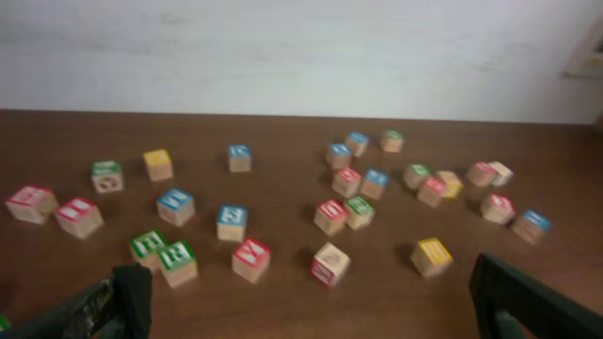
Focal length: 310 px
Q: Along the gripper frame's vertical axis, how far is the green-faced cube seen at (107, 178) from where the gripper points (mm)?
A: The up/down move of the end effector in its own frame that lines it up with the green-faced cube seen at (107, 178) is 115 mm down.
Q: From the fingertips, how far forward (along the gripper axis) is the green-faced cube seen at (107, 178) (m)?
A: 0.284 m in the pointing direction.
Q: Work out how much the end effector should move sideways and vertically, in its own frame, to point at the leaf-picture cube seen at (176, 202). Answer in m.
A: The in-plane displacement from the gripper axis to the leaf-picture cube seen at (176, 202) amounts to 0.155 m left and 0.131 m down.
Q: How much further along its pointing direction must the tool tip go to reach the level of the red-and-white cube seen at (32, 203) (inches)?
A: It's 8.8 in.
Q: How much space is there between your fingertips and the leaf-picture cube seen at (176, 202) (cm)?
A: My estimate: 32.2 cm.
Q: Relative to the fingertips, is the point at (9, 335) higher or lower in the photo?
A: The point at (9, 335) is lower in the photo.
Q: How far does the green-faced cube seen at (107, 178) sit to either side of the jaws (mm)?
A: About 256 mm left.
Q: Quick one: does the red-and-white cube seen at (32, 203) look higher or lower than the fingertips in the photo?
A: The red-and-white cube seen at (32, 203) is higher in the photo.
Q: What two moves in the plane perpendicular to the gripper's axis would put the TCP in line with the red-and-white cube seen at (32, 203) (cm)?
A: Aligning the claw with the red-and-white cube seen at (32, 203) in the end effector's frame takes 30.9 cm left and 11.6 cm down.
